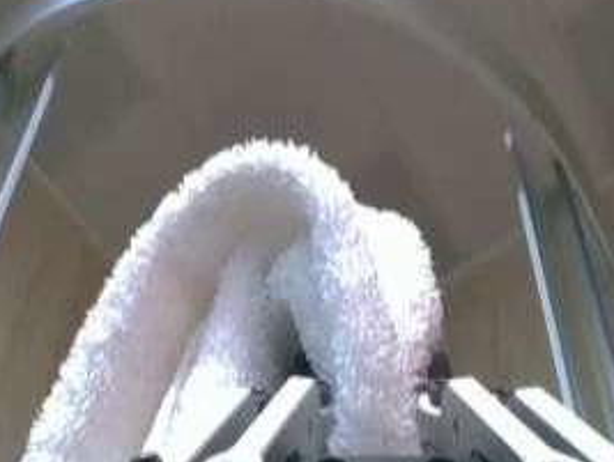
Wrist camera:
[request] The surface at column 587, row 325 vs the surface at column 72, row 313: is the first one farther from the camera?
[reply] No.
[request] Please tell me the depth of the surface at column 546, row 88 as seen from the camera. Measure in meters.
[reply] 1.26 m.
[request] Compute the norm of the vector from the surface at column 601, row 357 to the surface at column 90, row 198. Measure in meters.
[reply] 0.98 m.
[request] is the surface at column 12, row 306 further away than 0.6 m from cam
[reply] Yes.
[request] Quick one: depth of the surface at column 90, row 198 in meters?
[reply] 1.40 m.
[request] how far apart the surface at column 587, row 325 and the surface at column 12, row 306
Measure in meters.
[reply] 0.92 m.
